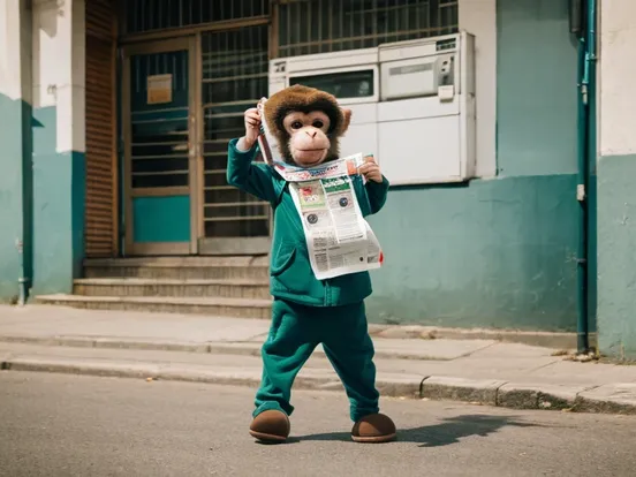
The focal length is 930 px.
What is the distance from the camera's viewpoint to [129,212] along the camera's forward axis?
12215 millimetres

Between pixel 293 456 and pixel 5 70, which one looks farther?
pixel 5 70

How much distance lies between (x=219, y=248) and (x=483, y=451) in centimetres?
723

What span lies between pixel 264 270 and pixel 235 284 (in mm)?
365

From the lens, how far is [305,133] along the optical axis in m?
4.81

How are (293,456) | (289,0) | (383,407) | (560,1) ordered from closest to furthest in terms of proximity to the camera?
(293,456), (383,407), (560,1), (289,0)

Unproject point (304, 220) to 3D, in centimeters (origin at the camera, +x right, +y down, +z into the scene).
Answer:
(-7, -9, 471)

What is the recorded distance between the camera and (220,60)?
11.5 m

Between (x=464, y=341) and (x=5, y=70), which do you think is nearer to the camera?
(x=464, y=341)

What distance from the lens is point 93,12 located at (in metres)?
11.9

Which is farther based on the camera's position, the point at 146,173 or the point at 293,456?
the point at 146,173

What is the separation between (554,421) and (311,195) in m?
2.12

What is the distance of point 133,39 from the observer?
39.6ft

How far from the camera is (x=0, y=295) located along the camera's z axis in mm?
11647

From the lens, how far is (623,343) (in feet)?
23.8

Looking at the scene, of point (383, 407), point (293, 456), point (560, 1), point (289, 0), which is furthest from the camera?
point (289, 0)

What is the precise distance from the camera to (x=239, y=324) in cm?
963

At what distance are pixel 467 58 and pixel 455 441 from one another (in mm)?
4774

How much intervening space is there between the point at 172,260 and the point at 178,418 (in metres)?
6.01

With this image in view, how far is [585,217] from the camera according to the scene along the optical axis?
7.89 m

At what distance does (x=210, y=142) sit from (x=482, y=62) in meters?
4.10

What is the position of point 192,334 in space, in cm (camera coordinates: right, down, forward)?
(-120, 93, 903)

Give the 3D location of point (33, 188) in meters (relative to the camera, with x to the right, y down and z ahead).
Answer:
(-3.49, -0.62, 11.60)
